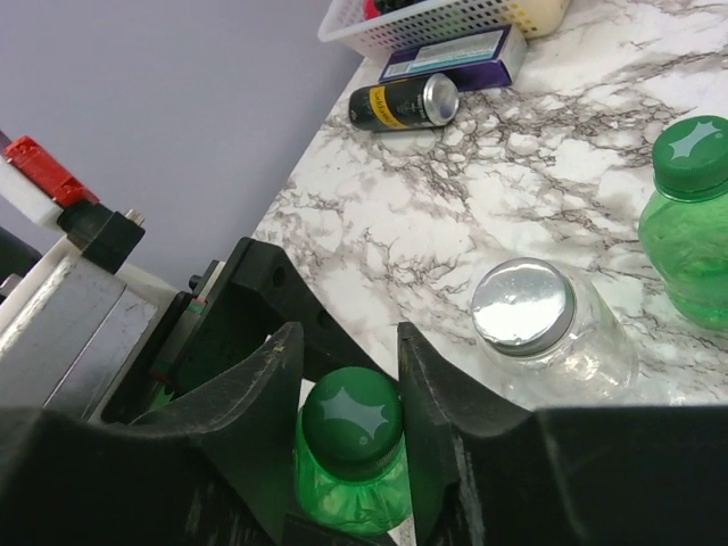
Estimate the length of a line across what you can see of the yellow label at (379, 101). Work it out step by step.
Physical span ≈ 5.7 cm
Edges: (372, 88), (394, 127)
Span in the image = √((394 - 372)² + (127 - 88)²) = 45 px
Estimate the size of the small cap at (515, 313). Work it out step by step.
Physical span ≈ 5.1 cm
Edges: (487, 342), (557, 272)
Span in the image = √((557 - 487)² + (342 - 272)²) = 99 px
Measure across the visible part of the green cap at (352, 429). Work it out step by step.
Physical span ≈ 3.1 cm
Edges: (352, 367), (352, 479)
Span in the image = 479 - 367 = 112 px
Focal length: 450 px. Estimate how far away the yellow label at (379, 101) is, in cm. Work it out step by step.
Depth = focal length · physical span / span in the image = 450 · 5.7 / 45 = 57.0 cm
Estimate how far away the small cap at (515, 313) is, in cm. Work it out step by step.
Depth = focal length · physical span / span in the image = 450 · 5.1 / 99 = 23.2 cm
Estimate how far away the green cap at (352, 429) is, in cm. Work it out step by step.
Depth = focal length · physical span / span in the image = 450 · 3.1 / 112 = 12.5 cm
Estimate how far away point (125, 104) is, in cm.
59.7
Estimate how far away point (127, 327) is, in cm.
10.3
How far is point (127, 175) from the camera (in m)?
0.628
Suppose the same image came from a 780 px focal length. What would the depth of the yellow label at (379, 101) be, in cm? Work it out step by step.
Depth = focal length · physical span / span in the image = 780 · 5.7 / 45 = 98.8 cm
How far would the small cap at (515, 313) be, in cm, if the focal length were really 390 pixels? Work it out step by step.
Depth = focal length · physical span / span in the image = 390 · 5.1 / 99 = 20.1 cm
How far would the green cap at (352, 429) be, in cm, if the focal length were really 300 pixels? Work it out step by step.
Depth = focal length · physical span / span in the image = 300 · 3.1 / 112 = 8.3 cm
